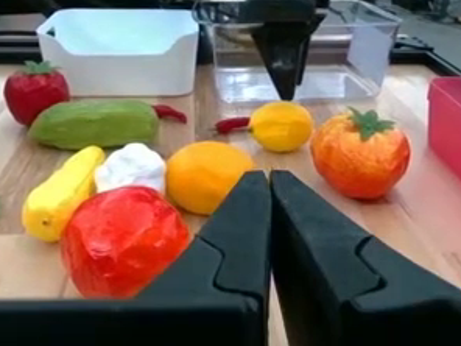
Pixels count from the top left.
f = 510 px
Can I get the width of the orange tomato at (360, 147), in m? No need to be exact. 0.08 m
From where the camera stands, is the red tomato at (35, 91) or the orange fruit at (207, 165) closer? The orange fruit
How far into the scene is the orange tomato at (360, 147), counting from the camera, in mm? 402 mm
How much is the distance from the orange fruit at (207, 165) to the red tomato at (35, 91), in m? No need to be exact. 0.22 m
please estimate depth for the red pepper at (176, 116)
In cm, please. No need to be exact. 56 cm
